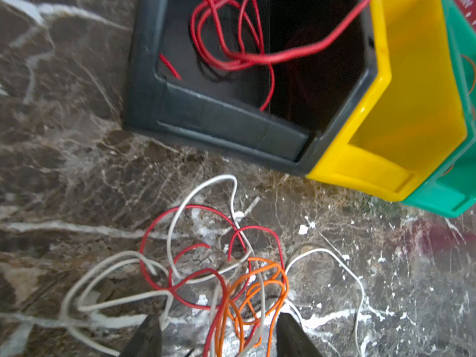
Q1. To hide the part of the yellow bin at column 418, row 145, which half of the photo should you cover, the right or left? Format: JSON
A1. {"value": "right"}

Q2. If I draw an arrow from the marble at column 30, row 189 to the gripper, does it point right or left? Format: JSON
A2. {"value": "right"}

